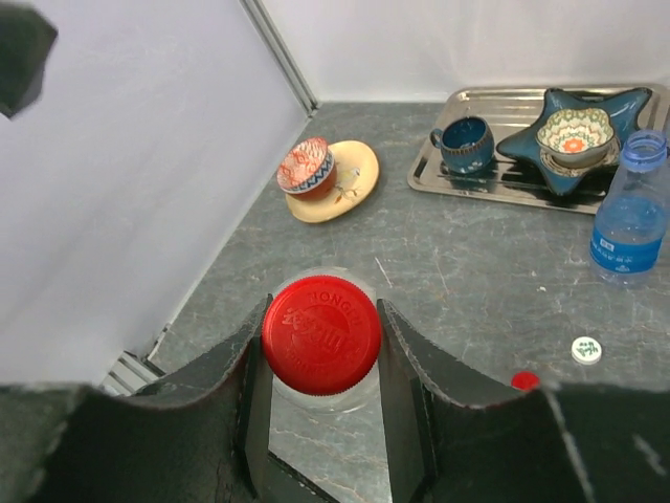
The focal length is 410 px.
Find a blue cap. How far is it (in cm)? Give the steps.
Position in the image: (645, 147)
Opposite edges: (644, 130), (644, 172)
Size in pixels = 172 - 130 = 42 px
Physical size ~ 3.7 cm
Depth = focal length * physical size / size in pixels = 410 * 3.7 / 42 = 36.1 cm
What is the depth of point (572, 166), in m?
0.593
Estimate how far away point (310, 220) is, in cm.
76.8
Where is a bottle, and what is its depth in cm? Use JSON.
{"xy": [631, 219], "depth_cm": 39.9}
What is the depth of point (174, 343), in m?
0.770
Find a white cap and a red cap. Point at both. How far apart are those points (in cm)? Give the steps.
White cap: pixel (587, 350), depth ~ 46.5 cm
Red cap: pixel (321, 325), depth ~ 10.7 cm
Gap in the image plane ~ 31.0 cm
Depth gap = 46.5 - 10.7 = 35.8 cm
Straight-line distance = sqrt(gap in the image plane**2 + depth gap**2) = sqrt(31.0**2 + 35.8**2) = 47.4 cm
